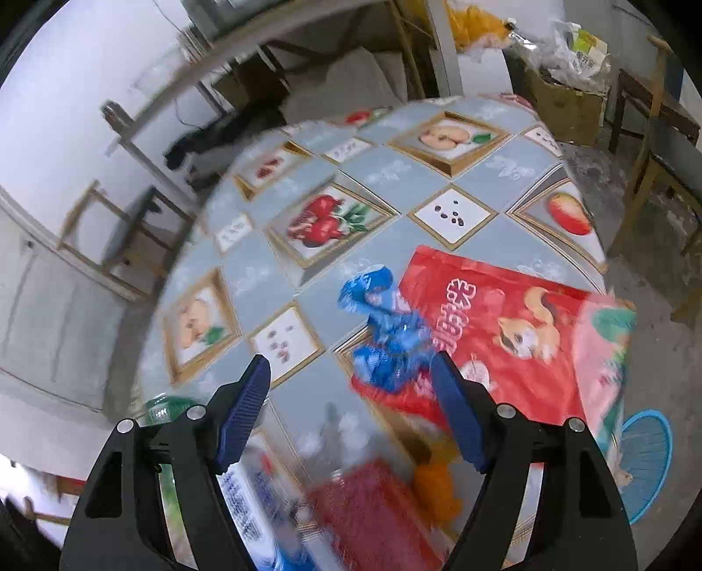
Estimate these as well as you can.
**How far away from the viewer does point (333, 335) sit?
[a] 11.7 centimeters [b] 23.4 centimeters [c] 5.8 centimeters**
[b]

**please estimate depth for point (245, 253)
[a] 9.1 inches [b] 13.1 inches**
[b]

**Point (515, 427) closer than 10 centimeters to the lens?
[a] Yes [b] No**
[a]

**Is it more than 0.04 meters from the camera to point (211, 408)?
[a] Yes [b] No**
[a]

